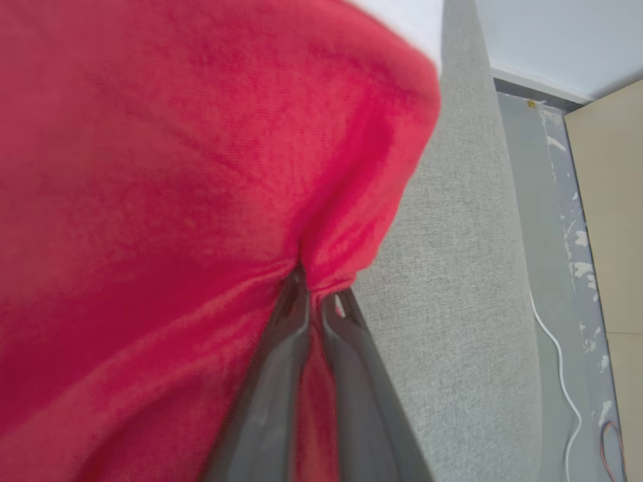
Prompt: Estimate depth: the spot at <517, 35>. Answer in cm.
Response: Approximately 57.1 cm

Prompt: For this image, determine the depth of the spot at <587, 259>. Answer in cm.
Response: Approximately 75.0 cm

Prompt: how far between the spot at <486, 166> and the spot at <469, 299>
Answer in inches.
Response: Approximately 3.2 in

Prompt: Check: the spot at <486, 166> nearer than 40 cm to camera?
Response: Yes

